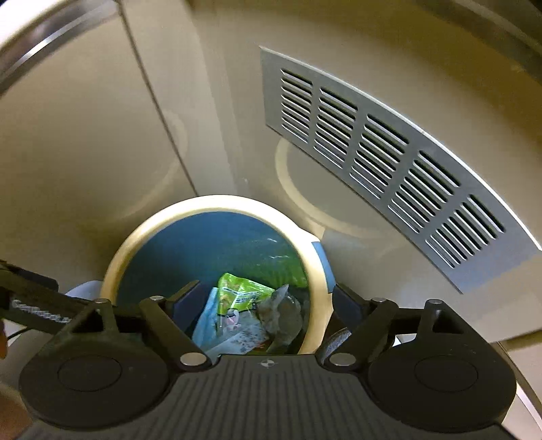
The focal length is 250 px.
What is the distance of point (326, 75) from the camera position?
5.39 inches

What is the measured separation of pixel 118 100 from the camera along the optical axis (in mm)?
193

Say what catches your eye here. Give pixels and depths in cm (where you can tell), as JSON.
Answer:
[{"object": "green packet", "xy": [242, 294]}, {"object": "grey louvred vent grille", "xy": [390, 152], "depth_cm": 13.9}]

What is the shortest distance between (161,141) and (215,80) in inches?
3.76

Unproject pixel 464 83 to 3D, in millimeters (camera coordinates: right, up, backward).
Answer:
(84, 62, -72)

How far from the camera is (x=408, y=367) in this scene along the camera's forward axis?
49 mm

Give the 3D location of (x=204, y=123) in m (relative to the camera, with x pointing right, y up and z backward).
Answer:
(-0.084, 0.131, -0.293)

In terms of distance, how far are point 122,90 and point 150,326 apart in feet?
0.744

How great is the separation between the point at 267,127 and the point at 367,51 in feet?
0.476

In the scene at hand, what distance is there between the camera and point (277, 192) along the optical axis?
0.317 metres

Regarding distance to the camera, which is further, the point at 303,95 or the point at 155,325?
the point at 303,95

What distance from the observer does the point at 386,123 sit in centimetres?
12.7

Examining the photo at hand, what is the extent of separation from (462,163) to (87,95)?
0.287m

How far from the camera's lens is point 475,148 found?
3.46 inches

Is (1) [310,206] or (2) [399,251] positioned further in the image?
(1) [310,206]

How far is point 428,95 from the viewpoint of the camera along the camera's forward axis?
9.3 cm

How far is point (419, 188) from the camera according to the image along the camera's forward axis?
0.136m

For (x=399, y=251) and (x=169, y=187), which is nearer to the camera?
(x=399, y=251)
